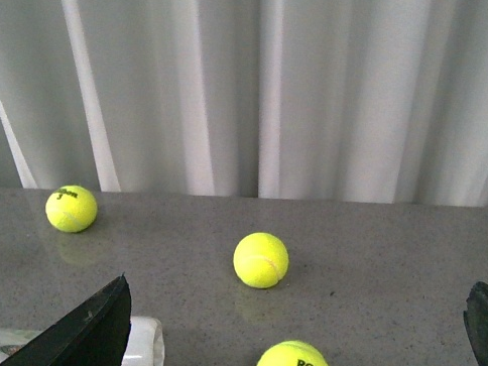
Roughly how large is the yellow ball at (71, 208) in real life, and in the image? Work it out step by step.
True size ≈ 6.7 cm
Edge pixels: (71, 186), (71, 232)
Size in the image = 232 − 186 = 46 px
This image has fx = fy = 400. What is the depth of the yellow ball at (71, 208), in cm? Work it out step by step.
Depth = focal length × true size ÷ size in the image = 400 × 6.7 ÷ 46 = 58.3 cm
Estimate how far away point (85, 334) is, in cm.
7.7
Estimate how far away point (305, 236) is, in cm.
59.9
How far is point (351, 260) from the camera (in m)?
0.550
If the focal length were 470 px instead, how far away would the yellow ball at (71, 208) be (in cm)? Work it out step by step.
Depth = focal length × true size ÷ size in the image = 470 × 6.7 ÷ 46 = 68.5 cm
